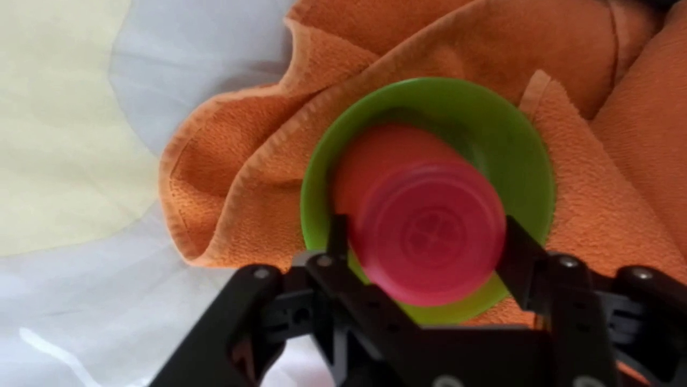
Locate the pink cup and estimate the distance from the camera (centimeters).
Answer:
(429, 237), 14.6 centimeters

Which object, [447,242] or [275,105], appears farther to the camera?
[275,105]

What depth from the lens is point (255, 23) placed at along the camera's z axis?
0.638 feet

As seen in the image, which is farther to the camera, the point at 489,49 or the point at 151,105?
the point at 489,49

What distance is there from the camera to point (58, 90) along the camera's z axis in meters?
0.178

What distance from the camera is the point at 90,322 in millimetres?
206

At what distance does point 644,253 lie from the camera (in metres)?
0.178

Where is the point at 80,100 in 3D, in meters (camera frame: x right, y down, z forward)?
(-0.123, -0.044, 0.182)

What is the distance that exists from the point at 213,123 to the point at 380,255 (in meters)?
0.108

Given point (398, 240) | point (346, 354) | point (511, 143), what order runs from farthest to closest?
point (511, 143) → point (398, 240) → point (346, 354)

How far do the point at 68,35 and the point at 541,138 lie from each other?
220mm

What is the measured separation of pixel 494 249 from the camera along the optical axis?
0.148 metres

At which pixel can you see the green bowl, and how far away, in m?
[528,177], 0.200 m

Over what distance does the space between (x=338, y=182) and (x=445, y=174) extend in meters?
0.062

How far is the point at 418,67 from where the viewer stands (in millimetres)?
212

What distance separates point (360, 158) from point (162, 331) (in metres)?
0.148

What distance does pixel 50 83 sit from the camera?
0.580 feet

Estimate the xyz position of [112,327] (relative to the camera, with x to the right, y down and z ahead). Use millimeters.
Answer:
(-125, 71, 210)

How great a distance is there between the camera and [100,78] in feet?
0.597
